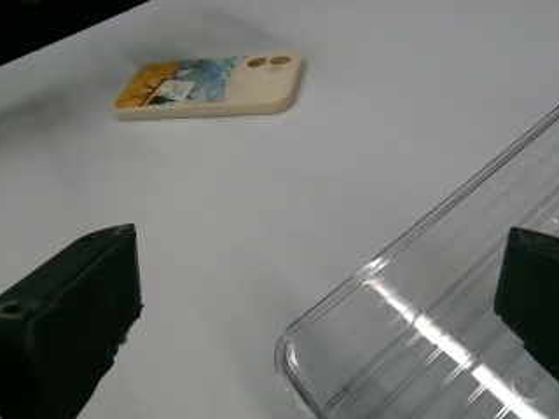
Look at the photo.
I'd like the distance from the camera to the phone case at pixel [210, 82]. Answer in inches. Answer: 12.8
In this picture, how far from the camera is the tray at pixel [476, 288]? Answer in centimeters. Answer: 17.6
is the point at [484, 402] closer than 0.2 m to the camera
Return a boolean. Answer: true
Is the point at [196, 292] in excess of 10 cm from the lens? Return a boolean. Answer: true
